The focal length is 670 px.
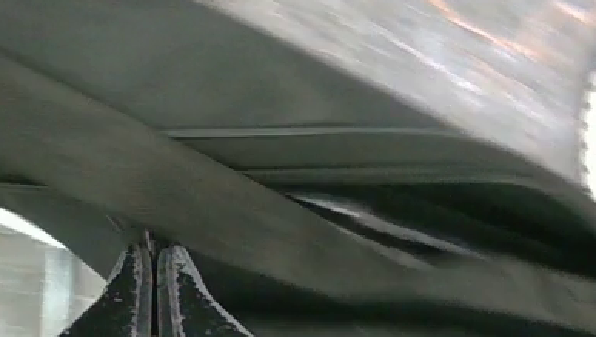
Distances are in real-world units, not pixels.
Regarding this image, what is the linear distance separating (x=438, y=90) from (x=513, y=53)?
0.172 ft

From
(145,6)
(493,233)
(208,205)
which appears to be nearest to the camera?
(208,205)

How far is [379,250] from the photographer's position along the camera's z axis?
276 mm

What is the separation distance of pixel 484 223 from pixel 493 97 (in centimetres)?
7.7

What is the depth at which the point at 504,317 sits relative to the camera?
0.998 feet

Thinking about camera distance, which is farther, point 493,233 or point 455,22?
point 455,22

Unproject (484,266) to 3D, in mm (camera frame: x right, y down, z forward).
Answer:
(77, 42, 303)

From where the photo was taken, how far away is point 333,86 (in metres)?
0.28

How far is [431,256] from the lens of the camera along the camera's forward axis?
0.960 ft

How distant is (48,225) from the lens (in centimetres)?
24.1

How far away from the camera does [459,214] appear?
0.30m

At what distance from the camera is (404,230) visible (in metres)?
0.29

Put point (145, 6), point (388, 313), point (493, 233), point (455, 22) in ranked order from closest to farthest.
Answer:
point (145, 6) → point (388, 313) → point (493, 233) → point (455, 22)

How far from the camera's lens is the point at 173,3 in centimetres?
26.0

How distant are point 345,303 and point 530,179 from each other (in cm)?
10.0

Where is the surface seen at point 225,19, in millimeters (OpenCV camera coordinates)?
(-30, -60, 267)

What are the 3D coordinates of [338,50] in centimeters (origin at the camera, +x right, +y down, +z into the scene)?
(1.7, -5.4, 31.5)

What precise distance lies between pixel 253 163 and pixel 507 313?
0.428ft

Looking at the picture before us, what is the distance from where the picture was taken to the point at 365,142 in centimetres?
27.5

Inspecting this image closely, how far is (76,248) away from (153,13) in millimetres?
97

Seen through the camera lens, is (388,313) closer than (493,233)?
Yes

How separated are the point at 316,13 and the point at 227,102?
0.249 feet
